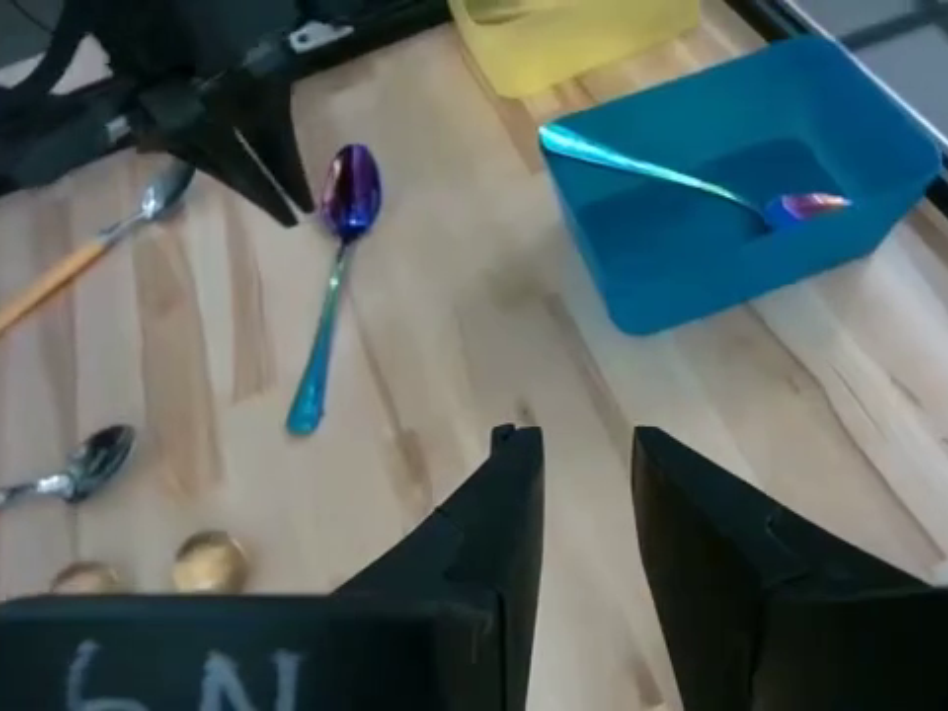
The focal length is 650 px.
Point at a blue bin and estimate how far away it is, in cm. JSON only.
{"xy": [777, 125], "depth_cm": 42.0}
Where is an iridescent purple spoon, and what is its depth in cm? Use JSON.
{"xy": [352, 188], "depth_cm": 42.7}
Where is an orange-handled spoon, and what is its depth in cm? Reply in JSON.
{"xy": [168, 186], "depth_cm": 48.5}
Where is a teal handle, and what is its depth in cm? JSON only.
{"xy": [313, 386], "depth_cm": 38.1}
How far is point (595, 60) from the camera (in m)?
0.482
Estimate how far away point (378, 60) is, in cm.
53.3
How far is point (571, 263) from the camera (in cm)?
40.2
